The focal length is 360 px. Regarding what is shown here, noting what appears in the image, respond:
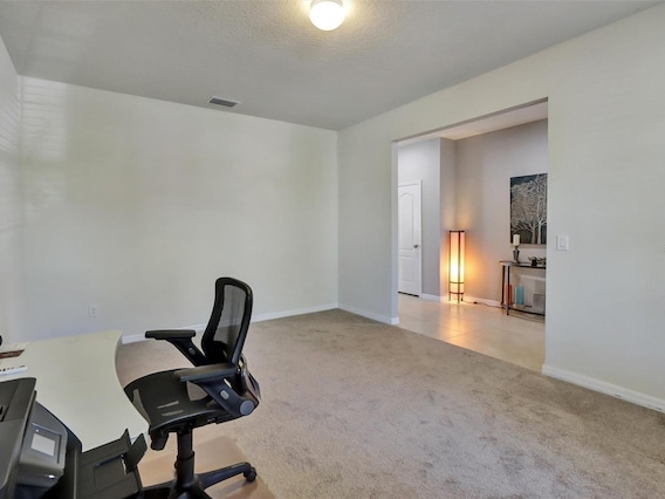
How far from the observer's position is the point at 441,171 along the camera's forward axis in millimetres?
6108

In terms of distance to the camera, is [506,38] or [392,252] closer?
[506,38]

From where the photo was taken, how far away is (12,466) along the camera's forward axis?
0.57m

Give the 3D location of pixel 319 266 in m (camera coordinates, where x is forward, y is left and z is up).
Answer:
(5.35, 0.20, -0.25)

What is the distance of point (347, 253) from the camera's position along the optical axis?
5.35m

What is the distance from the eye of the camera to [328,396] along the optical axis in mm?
2689

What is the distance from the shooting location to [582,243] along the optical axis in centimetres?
280

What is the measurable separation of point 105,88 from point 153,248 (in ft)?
5.61

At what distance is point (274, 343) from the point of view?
3.89 metres

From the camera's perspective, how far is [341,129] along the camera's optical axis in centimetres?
533

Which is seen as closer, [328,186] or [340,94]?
[340,94]

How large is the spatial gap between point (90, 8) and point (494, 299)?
587 centimetres

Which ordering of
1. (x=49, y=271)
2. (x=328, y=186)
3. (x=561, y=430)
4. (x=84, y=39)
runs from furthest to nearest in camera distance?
(x=328, y=186) > (x=49, y=271) > (x=84, y=39) > (x=561, y=430)

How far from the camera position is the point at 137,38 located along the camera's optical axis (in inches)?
107

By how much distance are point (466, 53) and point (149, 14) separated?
94.4 inches

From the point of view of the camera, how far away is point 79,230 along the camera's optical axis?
366 centimetres

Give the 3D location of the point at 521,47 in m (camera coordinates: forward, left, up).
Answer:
(2.90, -1.51, 1.61)

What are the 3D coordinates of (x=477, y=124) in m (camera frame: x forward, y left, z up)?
(5.31, -2.12, 1.82)

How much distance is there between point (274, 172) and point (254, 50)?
2069 mm

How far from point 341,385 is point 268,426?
2.46 feet

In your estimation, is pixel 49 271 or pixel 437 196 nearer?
pixel 49 271

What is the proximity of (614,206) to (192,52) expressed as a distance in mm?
3437

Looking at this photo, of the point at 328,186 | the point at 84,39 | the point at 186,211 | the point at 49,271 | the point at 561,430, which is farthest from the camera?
the point at 328,186
